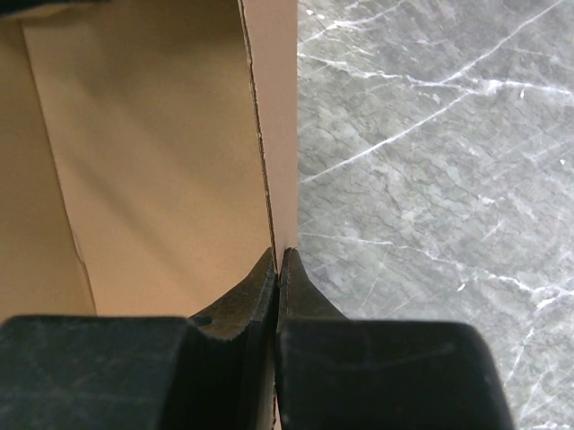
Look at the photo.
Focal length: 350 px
The distance from the camera to the surface at [163, 49] is 18cm.
The estimated depth of the surface at [433, 45] from the camera is 31cm.
The distance of the surface at [143, 254] from the surface at [39, 73] is about 12cm.
The depth of the surface at [233, 193] is 19cm.
The surface at [519, 147] sits 32cm from the camera.
The estimated depth of the surface at [39, 73] from the camera is 20cm.
